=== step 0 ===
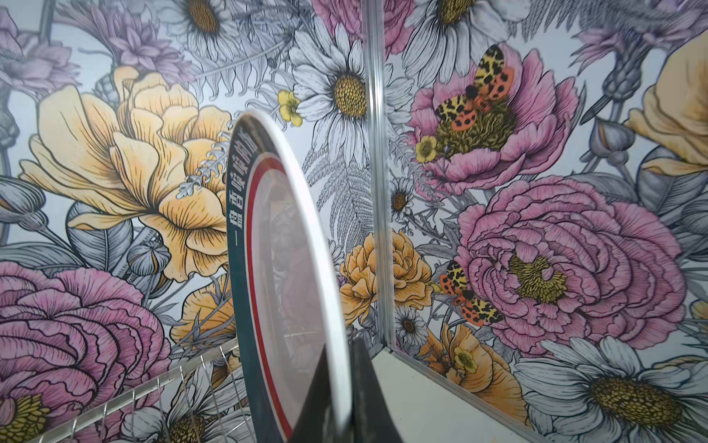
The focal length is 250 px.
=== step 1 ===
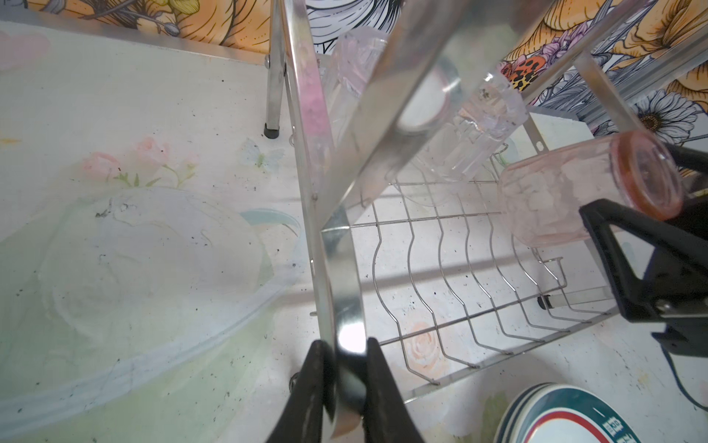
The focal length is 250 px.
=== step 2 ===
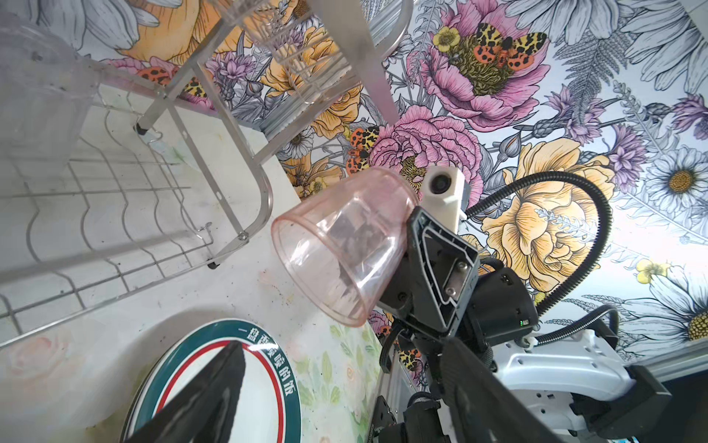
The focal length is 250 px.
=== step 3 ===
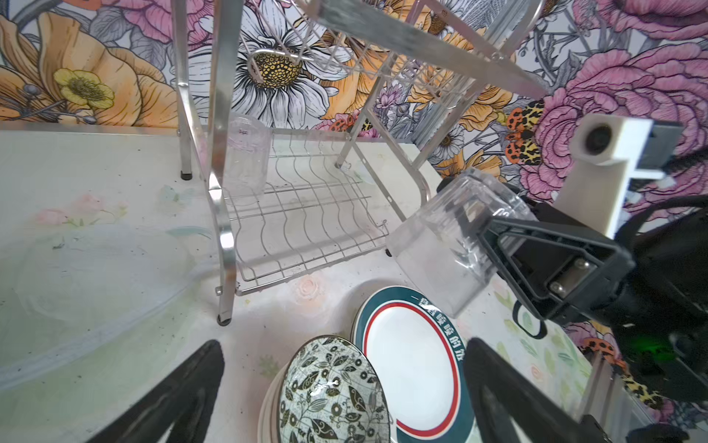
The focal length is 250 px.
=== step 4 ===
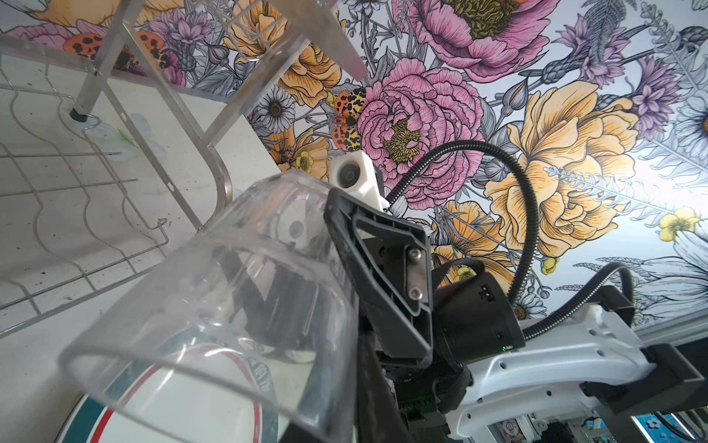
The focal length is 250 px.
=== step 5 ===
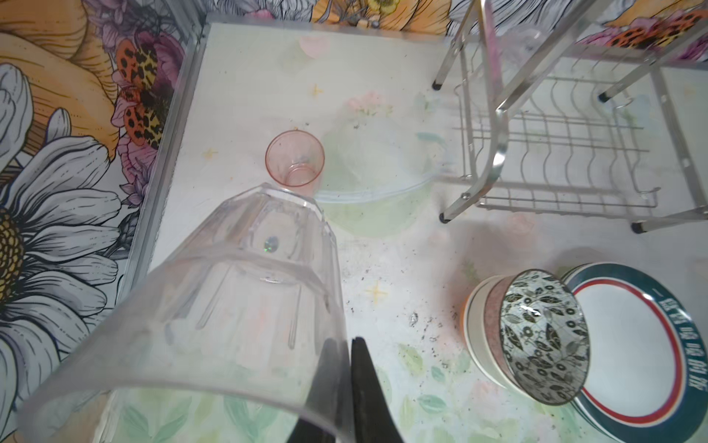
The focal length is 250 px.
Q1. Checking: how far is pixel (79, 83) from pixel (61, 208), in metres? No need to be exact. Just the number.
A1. 0.14

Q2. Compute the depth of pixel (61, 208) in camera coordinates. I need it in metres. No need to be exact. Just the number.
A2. 0.29

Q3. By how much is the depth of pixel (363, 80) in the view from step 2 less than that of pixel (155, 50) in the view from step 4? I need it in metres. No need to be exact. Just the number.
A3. 0.34

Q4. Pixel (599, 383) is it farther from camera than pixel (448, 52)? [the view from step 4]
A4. nope

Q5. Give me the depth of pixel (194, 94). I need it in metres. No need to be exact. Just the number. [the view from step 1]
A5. 0.26

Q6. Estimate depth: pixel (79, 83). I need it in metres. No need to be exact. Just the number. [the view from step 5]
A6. 0.30

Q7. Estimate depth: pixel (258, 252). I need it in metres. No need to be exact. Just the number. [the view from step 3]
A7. 0.38

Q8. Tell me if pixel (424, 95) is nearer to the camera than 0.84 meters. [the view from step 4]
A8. yep

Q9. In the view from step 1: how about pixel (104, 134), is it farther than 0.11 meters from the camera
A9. yep

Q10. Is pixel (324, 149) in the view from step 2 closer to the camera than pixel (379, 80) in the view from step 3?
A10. nope

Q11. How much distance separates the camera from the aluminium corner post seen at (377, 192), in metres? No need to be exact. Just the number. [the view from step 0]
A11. 0.70

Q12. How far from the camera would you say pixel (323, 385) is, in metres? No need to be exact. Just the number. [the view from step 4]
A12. 0.07

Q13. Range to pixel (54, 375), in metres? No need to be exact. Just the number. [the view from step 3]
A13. 0.22

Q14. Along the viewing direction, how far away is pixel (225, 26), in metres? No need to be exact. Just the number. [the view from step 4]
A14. 0.52

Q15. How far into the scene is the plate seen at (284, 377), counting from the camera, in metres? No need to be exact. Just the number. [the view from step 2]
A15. 0.35

